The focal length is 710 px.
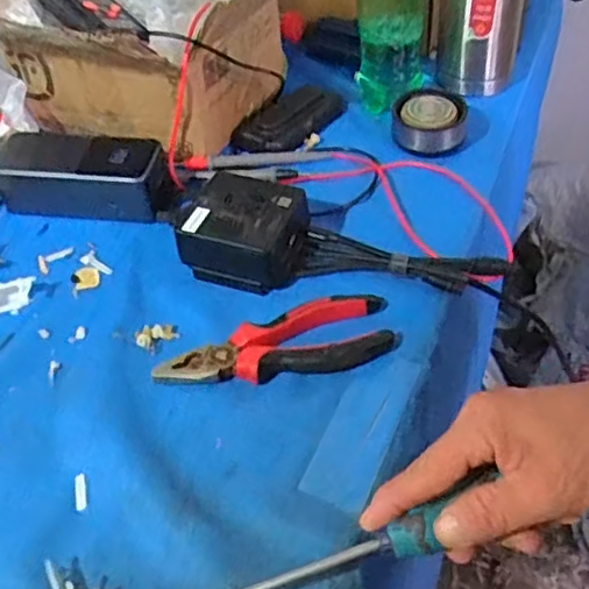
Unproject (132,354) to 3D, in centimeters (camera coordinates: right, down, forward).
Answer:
(-10.8, 4.0, 49.8)

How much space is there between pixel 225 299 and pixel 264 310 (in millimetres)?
31

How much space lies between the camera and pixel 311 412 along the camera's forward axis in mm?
450

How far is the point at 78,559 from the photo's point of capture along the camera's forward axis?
1.342ft

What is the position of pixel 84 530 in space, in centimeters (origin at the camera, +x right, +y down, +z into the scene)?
(-11.6, 13.3, 41.9)

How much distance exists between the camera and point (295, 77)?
2.389 ft

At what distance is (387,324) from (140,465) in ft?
0.616

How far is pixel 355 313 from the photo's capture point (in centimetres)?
50.2

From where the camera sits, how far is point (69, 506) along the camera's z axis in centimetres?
43.0

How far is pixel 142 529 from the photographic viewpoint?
1.353ft

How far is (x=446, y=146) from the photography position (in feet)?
2.025

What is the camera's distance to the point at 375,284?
0.517m

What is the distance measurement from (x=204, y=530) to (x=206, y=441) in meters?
0.058

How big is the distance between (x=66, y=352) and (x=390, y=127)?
33.4cm

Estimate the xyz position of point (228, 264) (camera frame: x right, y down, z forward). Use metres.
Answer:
(-0.045, -0.022, 0.515)

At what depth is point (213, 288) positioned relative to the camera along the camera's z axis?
0.534 m

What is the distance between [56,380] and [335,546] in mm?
220

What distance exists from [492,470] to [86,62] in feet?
1.533
